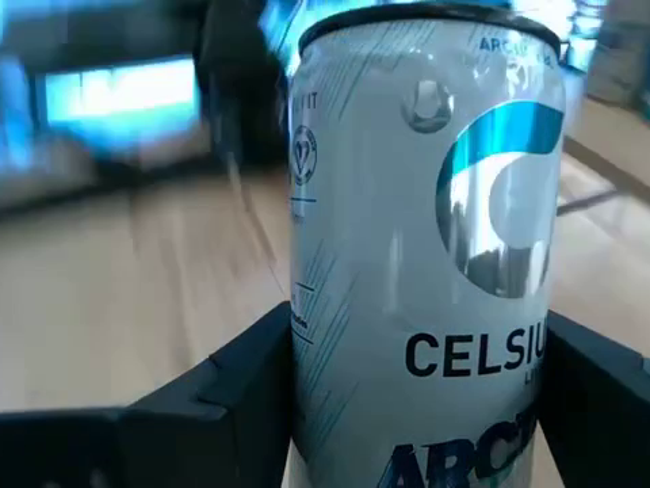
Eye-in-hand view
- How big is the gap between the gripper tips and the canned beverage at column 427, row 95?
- about 0.060m
